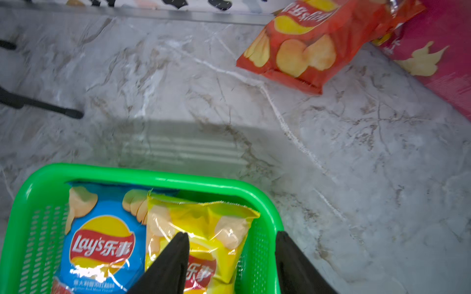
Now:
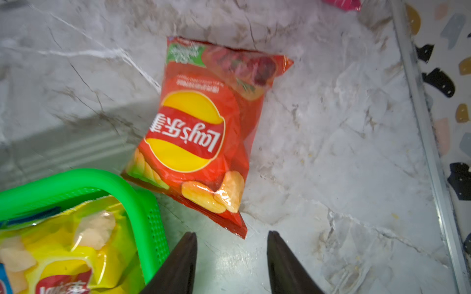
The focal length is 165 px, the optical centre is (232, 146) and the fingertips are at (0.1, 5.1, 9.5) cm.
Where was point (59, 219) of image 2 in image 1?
[197, 206]
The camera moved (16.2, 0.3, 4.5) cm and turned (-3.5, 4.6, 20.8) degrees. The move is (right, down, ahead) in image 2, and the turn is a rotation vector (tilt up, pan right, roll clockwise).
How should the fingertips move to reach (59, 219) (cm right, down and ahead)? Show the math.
Match in image 1: (197, 206)
Lens distortion: small
Corrected for the turn = (197, 206) rotated by (3.5, -4.6, -20.8) degrees = (206, 207)
Shift in x = 206 - 59 = 147 px
Pixels from centre = 206 - 232 = -26 px
Depth = (focal length * move right - pixels from centre * move ahead) / shift = (165 * 16.2 - (-26) * 4.5) / 147 = (2673 - (-117)) / 147 = 2790 / 147 = 19.0 cm
Right of the camera ~ -19.9 cm
Down from the camera ~ 7.9 cm
Offset = (right, down, depth) - fingertips = (-19.9, 7.9, 19.0) - (0.1, 5.1, 9.5) = (-20.0, 2.8, 9.5) cm
Between the fingers? no
